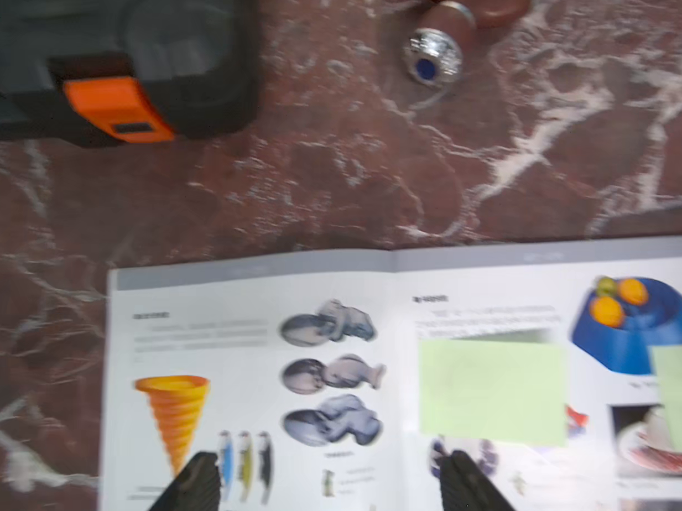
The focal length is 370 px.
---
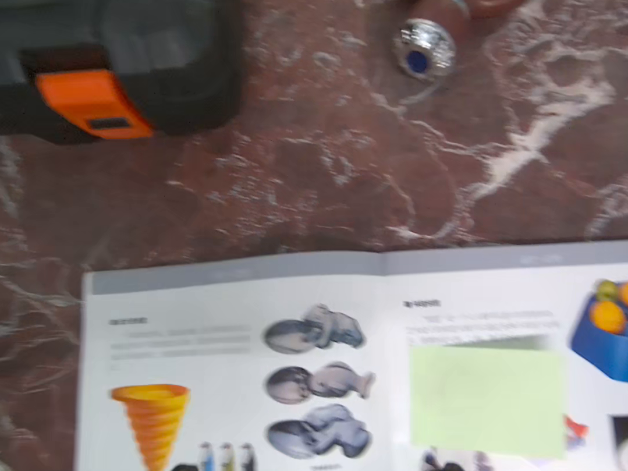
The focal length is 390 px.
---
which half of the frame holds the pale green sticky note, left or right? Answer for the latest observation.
Right
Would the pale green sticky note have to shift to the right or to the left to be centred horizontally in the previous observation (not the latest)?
Left
